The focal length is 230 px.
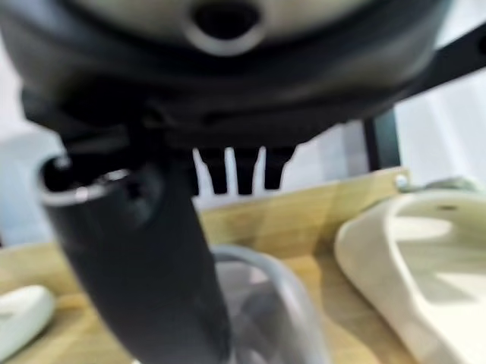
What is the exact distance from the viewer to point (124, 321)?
0.07 metres

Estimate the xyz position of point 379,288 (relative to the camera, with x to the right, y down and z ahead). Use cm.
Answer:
(7.8, 5.7, 13.1)

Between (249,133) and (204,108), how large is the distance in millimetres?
15

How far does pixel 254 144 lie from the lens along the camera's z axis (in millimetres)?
69

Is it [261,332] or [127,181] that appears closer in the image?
[127,181]

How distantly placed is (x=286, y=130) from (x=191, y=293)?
0.196 feet

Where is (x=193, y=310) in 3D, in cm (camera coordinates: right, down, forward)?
(-1.7, 4.1, 7.8)

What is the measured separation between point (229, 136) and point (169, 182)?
0.02m

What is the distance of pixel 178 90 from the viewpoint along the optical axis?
4.7cm

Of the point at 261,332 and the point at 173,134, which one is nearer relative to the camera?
the point at 173,134

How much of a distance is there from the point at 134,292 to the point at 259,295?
0.361 ft

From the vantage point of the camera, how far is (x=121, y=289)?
0.208 feet

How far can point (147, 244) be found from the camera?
0.06 meters

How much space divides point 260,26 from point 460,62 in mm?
134

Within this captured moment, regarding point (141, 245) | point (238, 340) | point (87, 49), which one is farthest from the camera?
point (238, 340)

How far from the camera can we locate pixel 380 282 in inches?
5.14

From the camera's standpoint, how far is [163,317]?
0.07 metres

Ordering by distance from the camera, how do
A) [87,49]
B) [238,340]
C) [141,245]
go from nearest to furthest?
[87,49]
[141,245]
[238,340]

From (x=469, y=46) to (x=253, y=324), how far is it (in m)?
0.19

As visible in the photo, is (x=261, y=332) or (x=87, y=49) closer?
(x=87, y=49)

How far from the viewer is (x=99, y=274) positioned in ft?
0.20

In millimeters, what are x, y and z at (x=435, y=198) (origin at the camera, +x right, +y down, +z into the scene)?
(119, 6, 142)

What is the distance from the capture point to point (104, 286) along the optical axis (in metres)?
0.06
